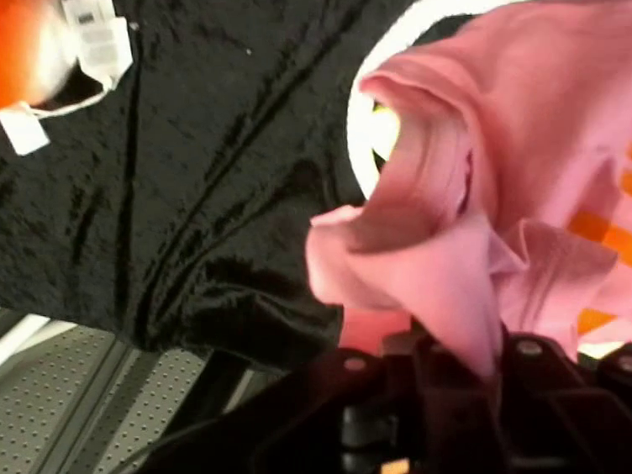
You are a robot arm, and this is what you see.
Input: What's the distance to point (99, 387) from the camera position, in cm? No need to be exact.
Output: Depth: 119 centimetres.
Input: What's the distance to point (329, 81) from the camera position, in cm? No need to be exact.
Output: Roughly 36 centimetres from the viewpoint.
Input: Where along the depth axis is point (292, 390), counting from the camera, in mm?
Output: Roughly 111 millimetres from the viewpoint.
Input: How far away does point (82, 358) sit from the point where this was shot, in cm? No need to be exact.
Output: It's 131 centimetres away.
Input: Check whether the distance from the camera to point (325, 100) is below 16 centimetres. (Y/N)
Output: N
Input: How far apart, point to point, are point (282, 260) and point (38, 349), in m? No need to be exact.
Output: Roughly 1.08 metres.
